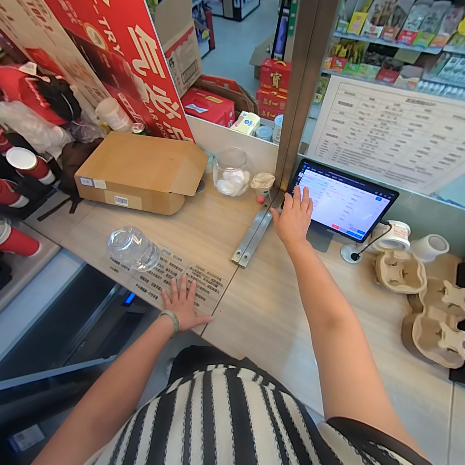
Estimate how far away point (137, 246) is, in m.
0.548
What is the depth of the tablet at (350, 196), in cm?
55.5
